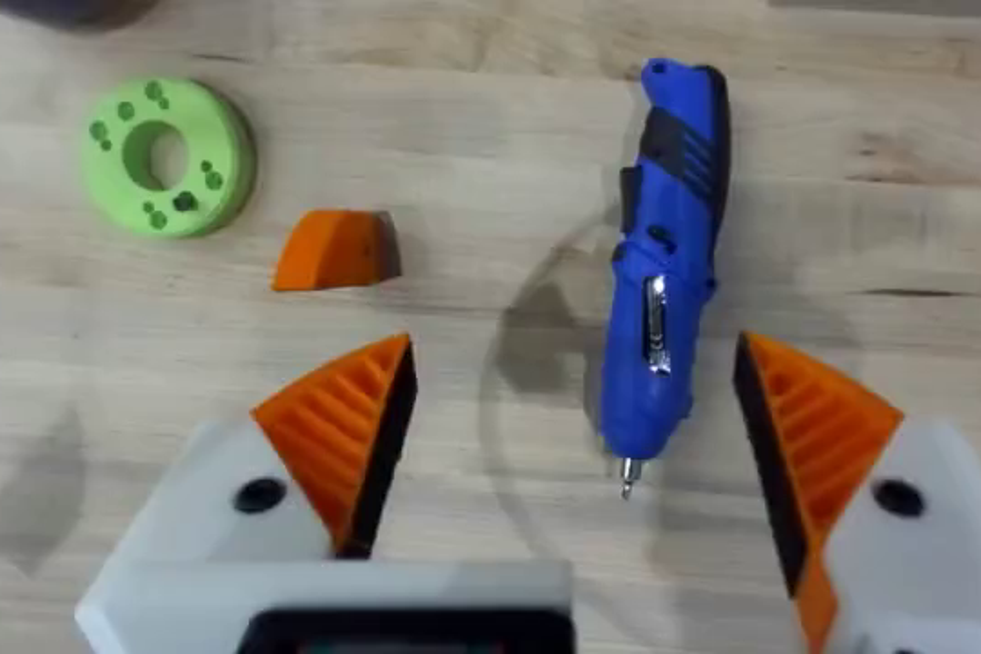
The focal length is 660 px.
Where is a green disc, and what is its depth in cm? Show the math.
Location: (148, 108)
Edge pixels: (82, 158), (253, 158)
Span in the image = 253 - 82 = 171 px
Actual span ≈ 9.0 cm
Distance from the camera = focal length · actual span / span in the image = 660 · 9.0 / 171 = 34.7 cm
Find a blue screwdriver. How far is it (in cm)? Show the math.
Location: (673, 184)
Edge pixels: (635, 481), (689, 65)
Span in the image = √((689 - 635)² + (481 - 65)²) = 419 px
Actual span ≈ 21.4 cm
Distance from the camera = focal length · actual span / span in the image = 660 · 21.4 / 419 = 33.7 cm
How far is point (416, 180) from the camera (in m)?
0.37
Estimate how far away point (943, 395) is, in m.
0.36
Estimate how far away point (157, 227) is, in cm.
36.3
